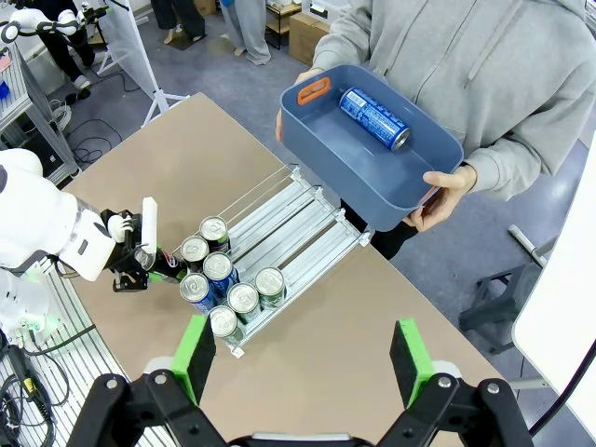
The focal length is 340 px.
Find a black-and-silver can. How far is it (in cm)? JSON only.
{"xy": [243, 295], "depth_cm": 54.7}
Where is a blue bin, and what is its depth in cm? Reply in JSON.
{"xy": [348, 171], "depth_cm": 48.7}
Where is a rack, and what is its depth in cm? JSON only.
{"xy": [284, 227], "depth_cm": 74.6}
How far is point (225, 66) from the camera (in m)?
2.216
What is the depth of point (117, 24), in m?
1.485
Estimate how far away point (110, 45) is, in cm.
194.9
